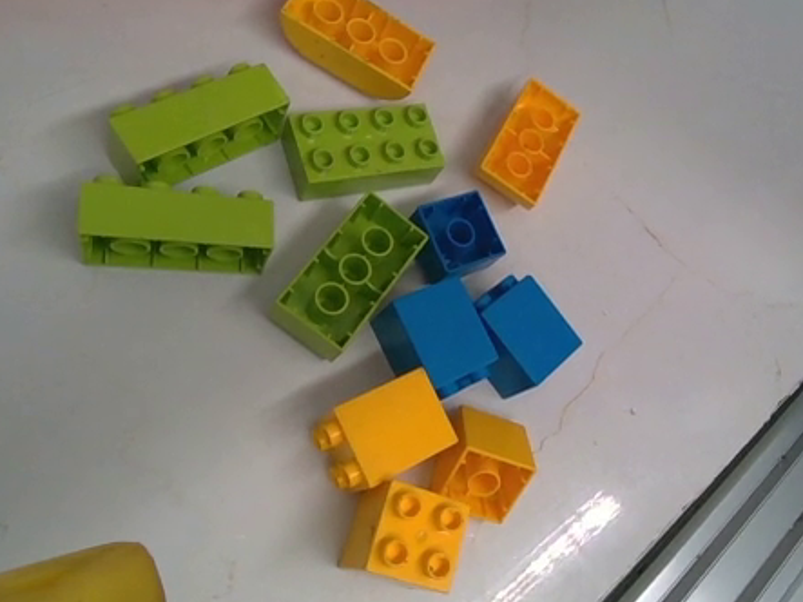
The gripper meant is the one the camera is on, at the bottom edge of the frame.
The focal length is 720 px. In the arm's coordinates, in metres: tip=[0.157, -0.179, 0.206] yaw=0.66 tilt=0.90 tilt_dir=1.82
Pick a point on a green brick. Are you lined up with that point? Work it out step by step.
Green brick: pixel (347, 151)
Going straight down, the gripper lands at: (275, 579)
Error right in the image ≈ 0.007 m
Error up in the image ≈ 0.168 m
Image right, in the arm's axes = (cos(yaw), sin(yaw)) = (cos(0.66), sin(0.66)) = (0.790, 0.613)
Image up, in the arm's axes = (-sin(yaw), cos(yaw)) = (-0.613, 0.790)
Move = error right × image right + error up × image up = 0.007 × (0.790, 0.613) + 0.168 × (-0.613, 0.790) = (-0.097, 0.137) m
New position = tip + move = (0.157, -0.179) + (-0.097, 0.137) = (0.060, -0.042) m
Distance to move = √((-0.097)² + 0.137²) = 0.168 m
Lined up (within 0.02 m)? 0.168 ≥ 0.02, so no
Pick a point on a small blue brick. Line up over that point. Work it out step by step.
Small blue brick: pixel (532, 336)
Going straight down, the gripper lands at: (275, 579)
Error right in the image ≈ 0.089 m
Error up in the image ≈ 0.095 m
Image right, in the arm's axes = (cos(yaw), sin(yaw)) = (cos(0.66), sin(0.66)) = (0.790, 0.613)
Image up, in the arm's axes = (-sin(yaw), cos(yaw)) = (-0.613, 0.790)
Move = error right × image right + error up × image up = 0.089 × (0.790, 0.613) + 0.095 × (-0.613, 0.790) = (0.012, 0.130) m
New position = tip + move = (0.157, -0.179) + (0.012, 0.130) = (0.169, -0.049) m
Distance to move = √(0.012² + 0.130²) = 0.131 m
Lined up already (within 0.02 m)? 0.131 ≥ 0.02, so no
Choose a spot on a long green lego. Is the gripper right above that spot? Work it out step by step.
Long green lego: pixel (339, 291)
Going straight down, the gripper lands at: (275, 579)
Error right in the image ≈ 0.009 m
Error up in the image ≈ 0.104 m
Image right, in the arm's axes = (cos(yaw), sin(yaw)) = (cos(0.66), sin(0.66)) = (0.790, 0.613)
Image up, in the arm's axes = (-sin(yaw), cos(yaw)) = (-0.613, 0.790)
Move = error right × image right + error up × image up = 0.009 × (0.790, 0.613) + 0.104 × (-0.613, 0.790) = (-0.057, 0.088) m
New position = tip + move = (0.157, -0.179) + (-0.057, 0.088) = (0.100, -0.091) m
Distance to move = √((-0.057)² + 0.088²) = 0.105 m
Lined up (within 0.02 m)? 0.105 ≥ 0.02, so no
